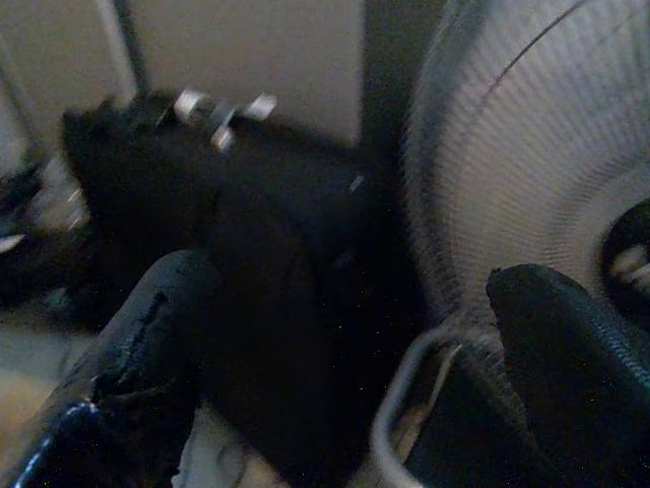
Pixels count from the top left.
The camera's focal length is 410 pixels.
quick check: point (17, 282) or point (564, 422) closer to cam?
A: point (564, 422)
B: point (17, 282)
A: point (564, 422)
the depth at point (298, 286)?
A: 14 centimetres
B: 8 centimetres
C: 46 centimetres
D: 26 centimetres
C: 46 centimetres
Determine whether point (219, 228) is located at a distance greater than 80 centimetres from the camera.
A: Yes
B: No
B: No
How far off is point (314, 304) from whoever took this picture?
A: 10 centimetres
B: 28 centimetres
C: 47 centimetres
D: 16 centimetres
C: 47 centimetres
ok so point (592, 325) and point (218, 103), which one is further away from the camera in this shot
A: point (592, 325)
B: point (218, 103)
B: point (218, 103)
